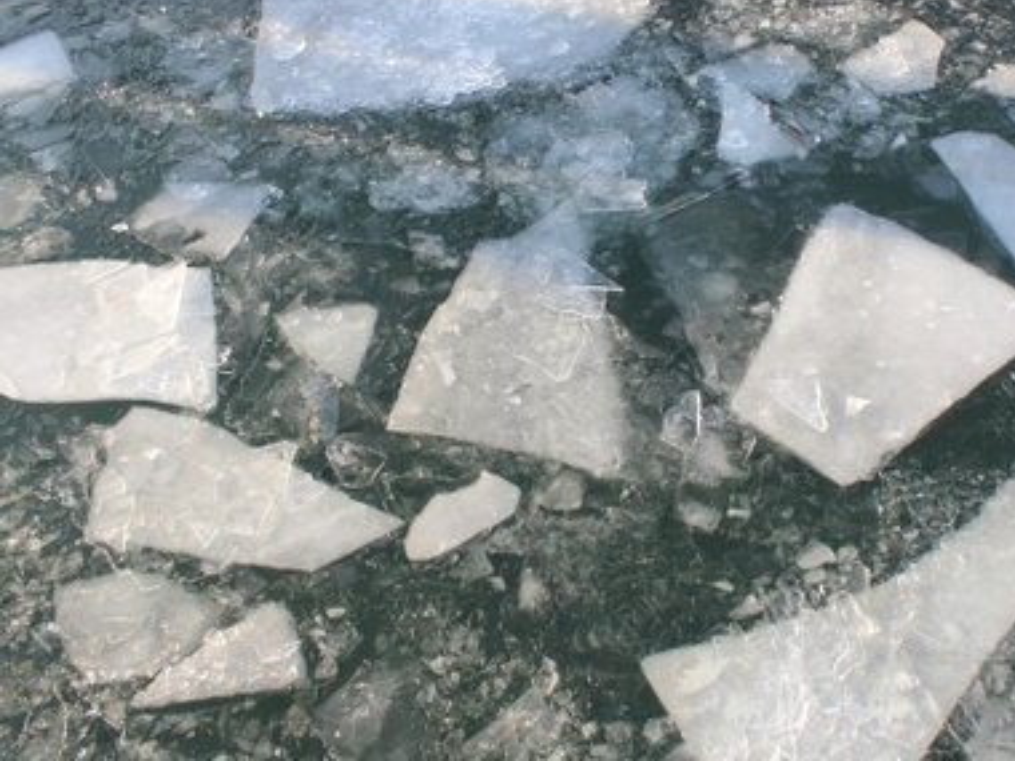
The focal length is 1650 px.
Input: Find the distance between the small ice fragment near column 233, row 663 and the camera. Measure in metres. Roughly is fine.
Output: Around 3.21 metres
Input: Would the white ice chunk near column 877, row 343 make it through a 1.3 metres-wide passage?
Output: Yes
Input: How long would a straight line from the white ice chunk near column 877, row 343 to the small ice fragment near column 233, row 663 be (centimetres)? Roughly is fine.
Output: Around 150 centimetres
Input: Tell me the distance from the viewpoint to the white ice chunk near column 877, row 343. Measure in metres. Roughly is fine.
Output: Around 3.65 metres
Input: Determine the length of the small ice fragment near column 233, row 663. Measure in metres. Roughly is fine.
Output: Around 0.35 metres
